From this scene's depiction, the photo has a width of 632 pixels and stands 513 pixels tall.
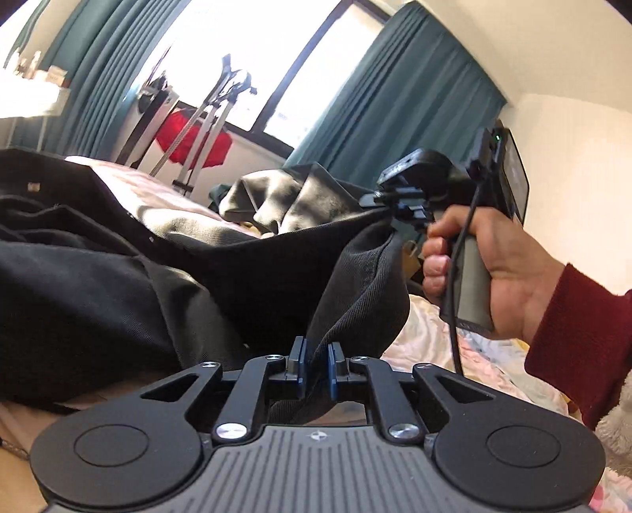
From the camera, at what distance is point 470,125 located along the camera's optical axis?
185.7 cm

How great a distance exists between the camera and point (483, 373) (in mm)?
786

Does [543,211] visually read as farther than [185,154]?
Yes

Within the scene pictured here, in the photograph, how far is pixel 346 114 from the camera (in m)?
1.59

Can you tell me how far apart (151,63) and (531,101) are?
8.910ft

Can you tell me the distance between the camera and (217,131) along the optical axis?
40.54 inches

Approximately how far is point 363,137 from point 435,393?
73.57 inches

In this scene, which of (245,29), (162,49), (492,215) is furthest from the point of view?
(245,29)

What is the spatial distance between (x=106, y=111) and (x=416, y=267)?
2132 millimetres

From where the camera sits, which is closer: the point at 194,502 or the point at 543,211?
the point at 194,502

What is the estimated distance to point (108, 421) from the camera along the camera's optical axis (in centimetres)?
5.2

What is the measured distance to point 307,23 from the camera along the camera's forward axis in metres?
1.43

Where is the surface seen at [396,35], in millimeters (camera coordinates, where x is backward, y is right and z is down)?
(-1410, 506, -1583)

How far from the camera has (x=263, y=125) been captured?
1672 mm

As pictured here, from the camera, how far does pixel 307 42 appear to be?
148.9 centimetres

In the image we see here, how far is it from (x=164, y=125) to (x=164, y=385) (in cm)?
135.9

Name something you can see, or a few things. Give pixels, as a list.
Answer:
- black garment [237, 268]

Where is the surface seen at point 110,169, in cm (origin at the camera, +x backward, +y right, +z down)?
(-47.9, -44.9, -22.5)
